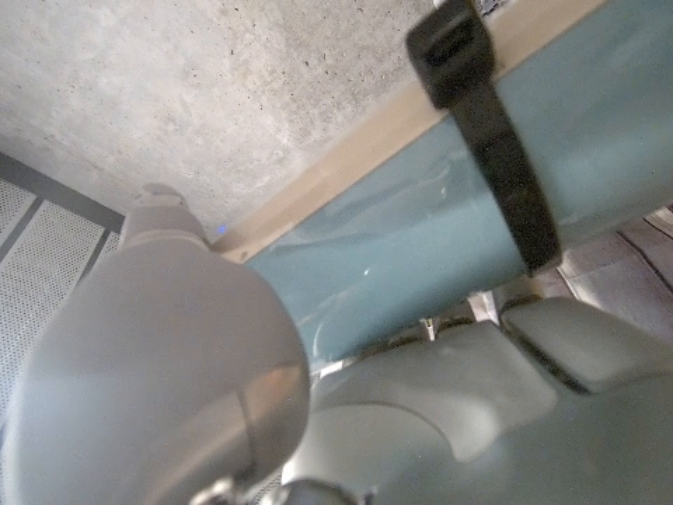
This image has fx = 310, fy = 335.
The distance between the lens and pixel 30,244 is 104.8 cm.
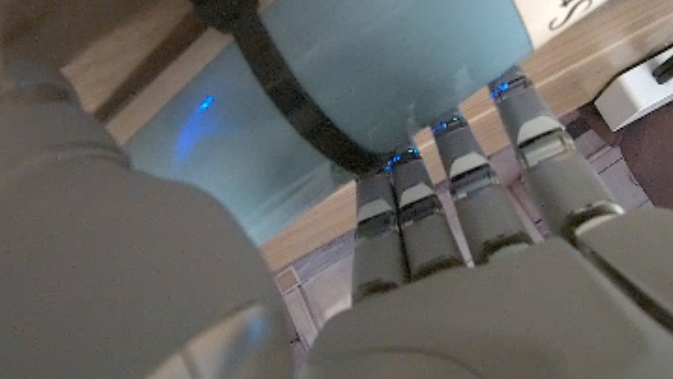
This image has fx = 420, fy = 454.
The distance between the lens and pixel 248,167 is 11.9 cm.
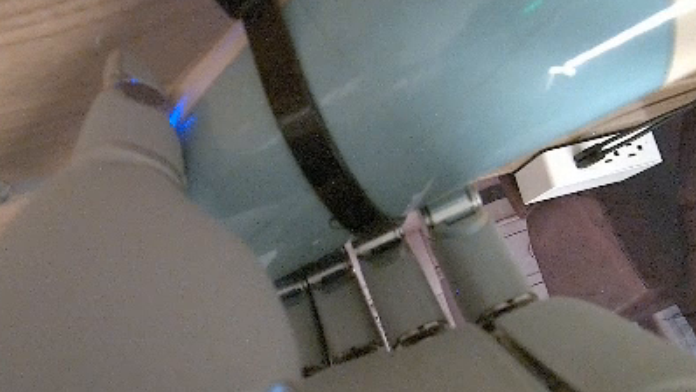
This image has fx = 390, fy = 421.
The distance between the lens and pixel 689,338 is 53.9 cm.
